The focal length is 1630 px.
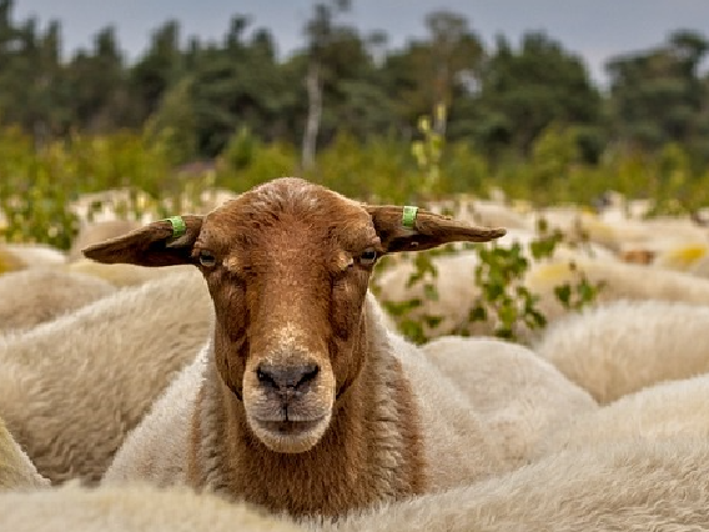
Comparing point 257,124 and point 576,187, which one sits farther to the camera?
point 257,124

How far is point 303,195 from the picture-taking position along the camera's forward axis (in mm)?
4834

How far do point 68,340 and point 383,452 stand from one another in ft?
5.86

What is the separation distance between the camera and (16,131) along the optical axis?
23784 mm

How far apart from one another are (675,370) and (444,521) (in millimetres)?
3819

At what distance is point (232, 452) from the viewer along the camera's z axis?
486cm

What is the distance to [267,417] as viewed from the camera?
4.39m

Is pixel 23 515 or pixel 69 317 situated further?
pixel 69 317

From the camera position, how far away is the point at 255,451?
15.8 feet

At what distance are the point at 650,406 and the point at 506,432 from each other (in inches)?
25.4

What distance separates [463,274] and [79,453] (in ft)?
15.5

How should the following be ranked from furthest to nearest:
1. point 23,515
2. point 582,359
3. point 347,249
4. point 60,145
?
point 60,145 → point 582,359 → point 347,249 → point 23,515

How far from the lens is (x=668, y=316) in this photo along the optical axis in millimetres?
7752

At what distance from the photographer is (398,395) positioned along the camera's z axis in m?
5.11

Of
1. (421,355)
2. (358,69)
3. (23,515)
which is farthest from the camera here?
(358,69)

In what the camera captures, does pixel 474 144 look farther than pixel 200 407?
Yes

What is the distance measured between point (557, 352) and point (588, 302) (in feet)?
6.69

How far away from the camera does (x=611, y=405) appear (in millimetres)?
5876

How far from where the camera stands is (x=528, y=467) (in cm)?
401

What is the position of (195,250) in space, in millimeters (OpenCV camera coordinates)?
(-470, -46, 4792)

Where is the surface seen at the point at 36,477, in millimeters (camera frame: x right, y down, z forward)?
(-874, 582, 4413)

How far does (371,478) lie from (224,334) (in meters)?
0.62

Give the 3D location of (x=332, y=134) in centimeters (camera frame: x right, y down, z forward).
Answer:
(-90, -526, 6556)
